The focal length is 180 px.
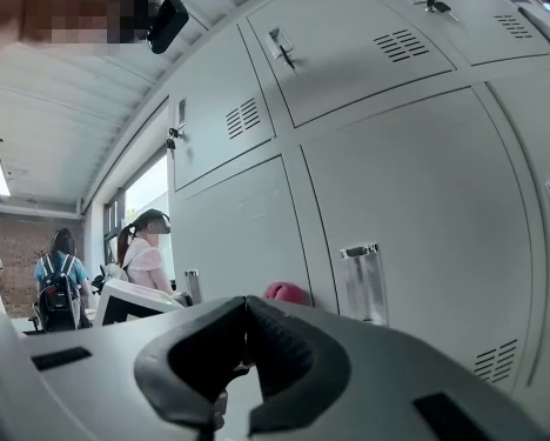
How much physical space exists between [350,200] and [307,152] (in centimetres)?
8.7

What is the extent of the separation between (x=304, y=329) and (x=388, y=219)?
0.559ft

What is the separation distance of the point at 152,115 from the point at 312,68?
5.969 ft

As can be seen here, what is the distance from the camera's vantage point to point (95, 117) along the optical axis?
1147 mm

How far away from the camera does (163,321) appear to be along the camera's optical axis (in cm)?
6.8

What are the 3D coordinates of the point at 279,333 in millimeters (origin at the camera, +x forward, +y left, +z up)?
(80, -3, -55)

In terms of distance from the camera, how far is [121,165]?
5.579 feet

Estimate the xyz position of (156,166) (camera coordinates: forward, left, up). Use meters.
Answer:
(1.800, 1.417, 0.659)

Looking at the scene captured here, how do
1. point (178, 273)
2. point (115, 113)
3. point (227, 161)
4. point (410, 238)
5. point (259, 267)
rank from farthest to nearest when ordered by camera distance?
point (115, 113), point (178, 273), point (227, 161), point (259, 267), point (410, 238)

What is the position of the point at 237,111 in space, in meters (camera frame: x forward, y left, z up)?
(0.295, 0.065, 0.206)

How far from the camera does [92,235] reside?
7.081 feet

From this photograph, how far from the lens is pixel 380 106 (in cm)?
19.5

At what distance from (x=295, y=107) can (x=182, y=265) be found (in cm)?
36.2

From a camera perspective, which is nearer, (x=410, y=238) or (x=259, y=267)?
(x=410, y=238)

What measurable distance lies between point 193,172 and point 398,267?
1.246 ft

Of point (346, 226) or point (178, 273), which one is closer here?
point (346, 226)

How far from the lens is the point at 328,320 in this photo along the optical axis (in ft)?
0.274

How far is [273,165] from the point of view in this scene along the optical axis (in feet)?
0.847

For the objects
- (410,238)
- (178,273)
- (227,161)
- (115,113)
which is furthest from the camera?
(115,113)

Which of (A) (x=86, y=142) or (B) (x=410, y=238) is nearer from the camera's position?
(B) (x=410, y=238)

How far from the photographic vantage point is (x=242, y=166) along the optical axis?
282 mm

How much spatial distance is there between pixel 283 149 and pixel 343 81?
0.138 meters

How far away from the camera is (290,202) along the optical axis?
0.797 feet
